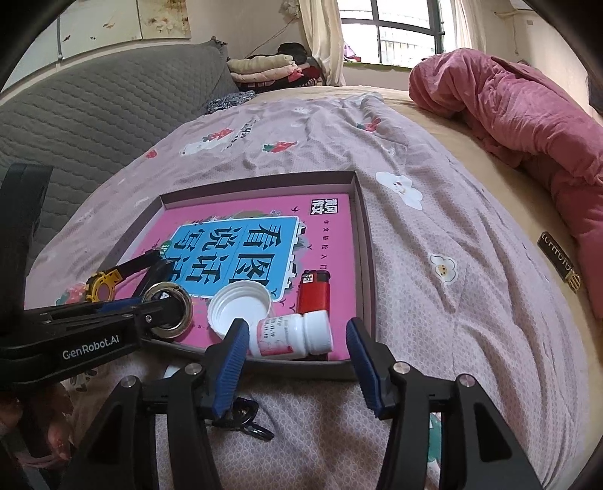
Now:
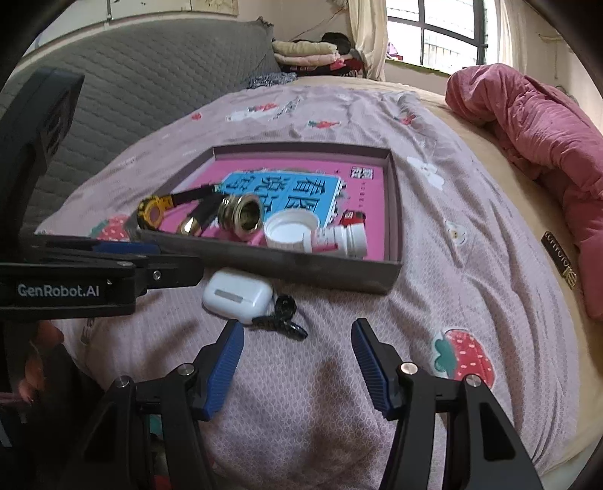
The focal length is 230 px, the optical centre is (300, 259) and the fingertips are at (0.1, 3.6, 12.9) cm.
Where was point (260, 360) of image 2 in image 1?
[229, 463]
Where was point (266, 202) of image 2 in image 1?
[214, 266]
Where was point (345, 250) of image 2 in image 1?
[302, 349]
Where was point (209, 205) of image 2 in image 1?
[155, 276]
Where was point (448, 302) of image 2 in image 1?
[440, 372]
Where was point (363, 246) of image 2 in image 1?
[324, 343]
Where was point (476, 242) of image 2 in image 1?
[469, 275]
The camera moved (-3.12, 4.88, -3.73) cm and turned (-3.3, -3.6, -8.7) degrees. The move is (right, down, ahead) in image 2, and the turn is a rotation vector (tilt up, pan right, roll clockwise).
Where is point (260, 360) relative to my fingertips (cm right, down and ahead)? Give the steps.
In image 1: (229, 463)
Lens distortion: too large to triangulate
Depth ≈ 14.7 cm
Right of the camera ≈ -2.8 cm
Down from the camera ≈ 7.1 cm
From the fingertips = (right, down, depth) − fingertips = (-2.8, 7.1, 14.7) − (0.1, 3.6, 12.9) = (-2.9, 3.5, 1.8) cm
Would the fingertips close on that exact spot? no
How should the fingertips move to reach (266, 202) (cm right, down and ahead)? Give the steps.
In image 1: (214, 266)
Lens distortion: small
With the camera's turn undone = (214, 266) rotated by (3.3, 3.6, 8.7) degrees = (231, 241)
Parallax in y = 241 − 202 = 39 px
Pixels from centre = 241 − 259 = -18 px
Depth = (focal length × move down − pixels from centre × move ahead) ÷ parallax = (230 × 4.88 − (-18) × (-3.73)) ÷ 39 = (1122.4 − 67.14) ÷ 39 = 1055.26 ÷ 39 = 27.1 cm
Right of the camera ≈ -4.1 cm
Down from the camera ≈ -7.0 cm
From the fingertips = (right, down, depth) − fingertips = (-4.1, -7.0, 27.1) − (0.1, 3.6, 12.9) = (-4.2, -10.6, 14.2) cm
Would the fingertips close on that exact spot? no
